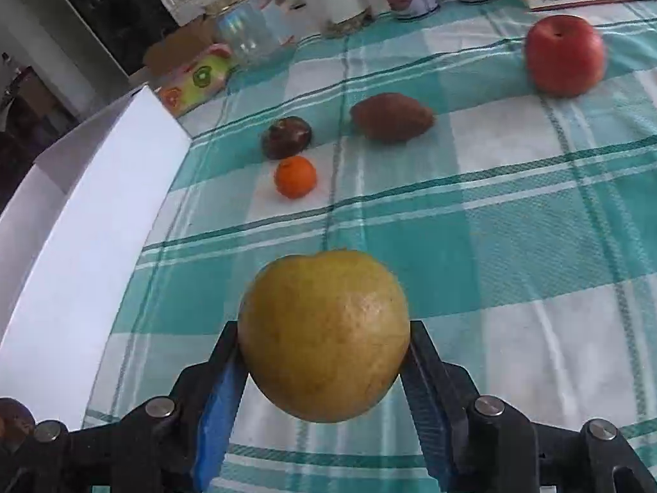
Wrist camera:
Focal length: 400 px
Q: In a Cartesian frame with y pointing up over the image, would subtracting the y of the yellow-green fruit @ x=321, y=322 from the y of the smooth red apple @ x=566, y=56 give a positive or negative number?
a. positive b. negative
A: a
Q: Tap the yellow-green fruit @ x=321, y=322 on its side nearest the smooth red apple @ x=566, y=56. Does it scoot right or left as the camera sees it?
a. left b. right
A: a
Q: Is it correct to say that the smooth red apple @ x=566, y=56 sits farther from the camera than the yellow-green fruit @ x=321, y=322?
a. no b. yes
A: b
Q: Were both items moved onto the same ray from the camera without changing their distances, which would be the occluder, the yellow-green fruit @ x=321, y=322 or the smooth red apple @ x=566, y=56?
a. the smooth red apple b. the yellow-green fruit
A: b
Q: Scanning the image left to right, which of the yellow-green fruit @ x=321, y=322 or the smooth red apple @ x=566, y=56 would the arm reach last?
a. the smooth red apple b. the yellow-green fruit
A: a
